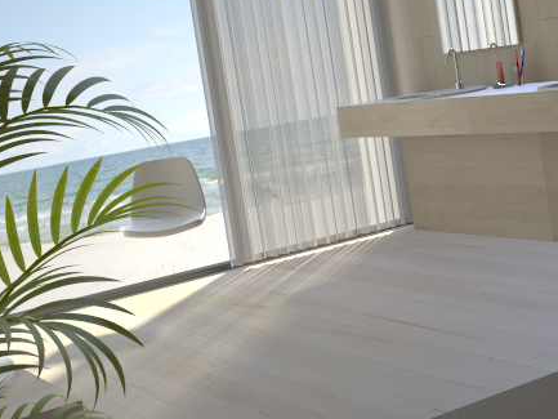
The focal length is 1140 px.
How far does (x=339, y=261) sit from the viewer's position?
234 inches

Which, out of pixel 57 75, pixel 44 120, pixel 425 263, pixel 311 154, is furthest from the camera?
pixel 44 120

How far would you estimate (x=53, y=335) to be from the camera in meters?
1.71

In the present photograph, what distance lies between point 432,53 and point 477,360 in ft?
9.57

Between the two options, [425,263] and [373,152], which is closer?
[425,263]

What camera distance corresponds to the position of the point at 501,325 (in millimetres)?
4096

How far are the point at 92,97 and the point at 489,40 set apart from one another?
1091 cm

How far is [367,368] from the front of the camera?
3858 millimetres

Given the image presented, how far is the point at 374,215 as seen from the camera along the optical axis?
6.51 meters

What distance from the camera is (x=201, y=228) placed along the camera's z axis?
1656cm

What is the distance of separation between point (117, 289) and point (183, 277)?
344 millimetres

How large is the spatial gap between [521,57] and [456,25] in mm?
514

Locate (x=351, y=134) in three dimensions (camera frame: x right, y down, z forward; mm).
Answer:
(393, -407, 6201)

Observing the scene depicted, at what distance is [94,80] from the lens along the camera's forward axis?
7.03ft

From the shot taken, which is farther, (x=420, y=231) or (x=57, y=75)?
(x=420, y=231)

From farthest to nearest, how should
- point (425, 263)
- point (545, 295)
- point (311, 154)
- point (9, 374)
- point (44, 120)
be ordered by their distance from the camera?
1. point (44, 120)
2. point (311, 154)
3. point (425, 263)
4. point (545, 295)
5. point (9, 374)

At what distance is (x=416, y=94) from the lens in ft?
19.8

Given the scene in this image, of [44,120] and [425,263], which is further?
[44,120]

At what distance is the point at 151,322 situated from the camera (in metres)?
5.20

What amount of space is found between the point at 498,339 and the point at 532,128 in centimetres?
128

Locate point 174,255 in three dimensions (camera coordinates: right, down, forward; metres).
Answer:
(-1.45, 0.64, 16.52)

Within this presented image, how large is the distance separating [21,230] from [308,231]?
1026 centimetres

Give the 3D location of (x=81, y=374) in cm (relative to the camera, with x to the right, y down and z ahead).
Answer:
(-73, 61, 447)
